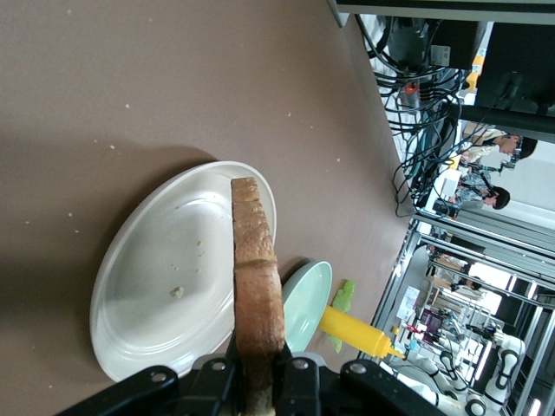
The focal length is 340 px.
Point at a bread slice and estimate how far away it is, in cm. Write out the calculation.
Position in the image: (258, 307)
Endpoints: (235, 297), (281, 295)
Apparent size = √((281 − 235)² + (297 − 295)²) = 46 px
Physical size ≈ 1.7 cm
Depth = focal length × physical size / apparent size = 340 × 1.7 / 46 = 12.6 cm
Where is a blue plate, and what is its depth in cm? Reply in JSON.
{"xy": [307, 288], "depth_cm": 55.8}
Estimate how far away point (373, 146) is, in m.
0.636
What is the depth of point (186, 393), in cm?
10.2
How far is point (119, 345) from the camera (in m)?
0.237
